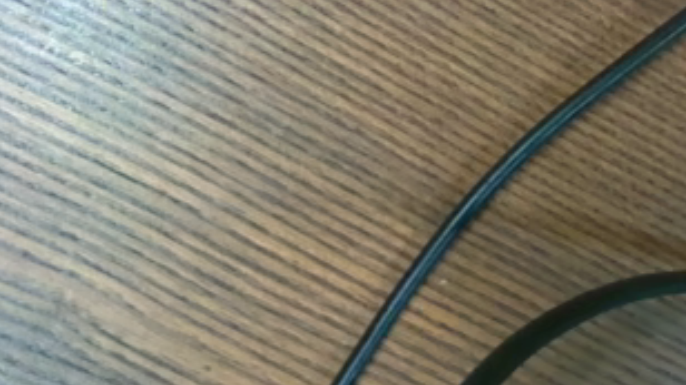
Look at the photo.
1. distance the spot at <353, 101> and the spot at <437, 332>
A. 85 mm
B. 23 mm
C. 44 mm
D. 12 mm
C.
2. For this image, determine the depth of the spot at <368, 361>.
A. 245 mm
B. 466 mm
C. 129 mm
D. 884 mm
C.
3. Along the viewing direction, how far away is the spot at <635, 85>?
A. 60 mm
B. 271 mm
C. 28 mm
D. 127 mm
D.
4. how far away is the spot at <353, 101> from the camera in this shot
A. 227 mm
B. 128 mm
B.
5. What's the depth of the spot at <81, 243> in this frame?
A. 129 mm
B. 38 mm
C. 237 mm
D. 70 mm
A.
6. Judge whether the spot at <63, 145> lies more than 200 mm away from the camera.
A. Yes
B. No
B.
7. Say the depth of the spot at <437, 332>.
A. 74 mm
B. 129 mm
B.
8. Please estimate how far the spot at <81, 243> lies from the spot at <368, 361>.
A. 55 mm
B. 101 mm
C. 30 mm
A.
